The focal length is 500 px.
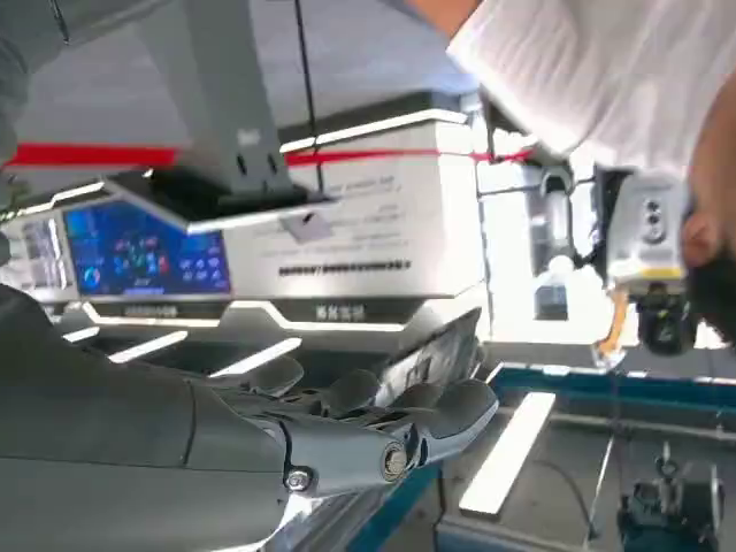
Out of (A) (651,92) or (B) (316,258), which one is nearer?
(A) (651,92)

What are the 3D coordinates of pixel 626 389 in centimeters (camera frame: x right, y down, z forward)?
(191.4, 84.3, 378.5)

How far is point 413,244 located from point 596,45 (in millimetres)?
4930

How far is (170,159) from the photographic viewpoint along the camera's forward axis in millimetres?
1187

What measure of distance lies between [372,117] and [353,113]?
8.85 inches

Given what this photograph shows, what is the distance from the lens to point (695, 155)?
594 mm

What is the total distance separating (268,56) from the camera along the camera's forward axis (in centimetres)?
313.4

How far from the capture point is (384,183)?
216.46 inches

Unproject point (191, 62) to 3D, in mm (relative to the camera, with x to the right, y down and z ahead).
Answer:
(-380, -459, 1047)

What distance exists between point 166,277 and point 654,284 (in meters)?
5.99

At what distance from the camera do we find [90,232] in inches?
245.48

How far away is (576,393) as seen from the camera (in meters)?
3.91

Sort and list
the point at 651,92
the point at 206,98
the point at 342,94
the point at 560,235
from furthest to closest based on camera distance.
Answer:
1. the point at 342,94
2. the point at 560,235
3. the point at 206,98
4. the point at 651,92

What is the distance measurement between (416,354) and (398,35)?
209.2cm

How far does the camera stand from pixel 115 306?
6511mm

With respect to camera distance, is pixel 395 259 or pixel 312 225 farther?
pixel 395 259

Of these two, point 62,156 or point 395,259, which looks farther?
point 395,259

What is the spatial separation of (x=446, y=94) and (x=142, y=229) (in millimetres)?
4066

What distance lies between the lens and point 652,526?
5.837 ft

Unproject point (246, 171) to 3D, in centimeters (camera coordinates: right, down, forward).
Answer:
(-27.2, -23.3, 110.2)

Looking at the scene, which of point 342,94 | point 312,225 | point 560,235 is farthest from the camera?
point 342,94

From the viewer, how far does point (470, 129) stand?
5.84 meters

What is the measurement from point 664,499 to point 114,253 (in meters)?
6.38
